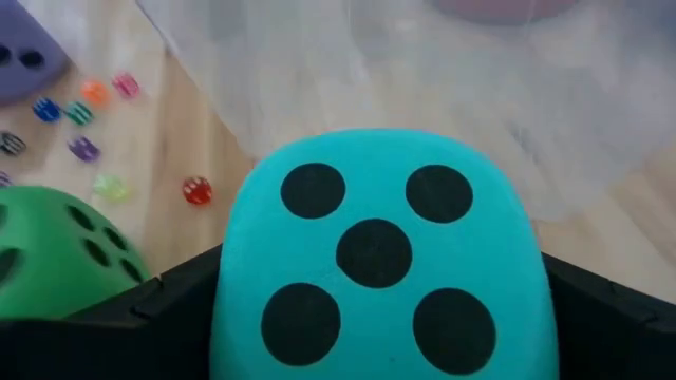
Would a depth camera at this viewpoint give the purple die at pixel x=80, y=146 a greater depth reading than the green die at pixel x=71, y=263? Yes.
If this scene were split into depth-ordered layers for compositing, would the layer for the green die at pixel x=71, y=263 sit above the layer for the purple die at pixel x=80, y=146? Yes.
To separate the green die at pixel x=71, y=263 from the gripper, is it good advice to move the green die at pixel x=71, y=263 toward the camera image's right? No.
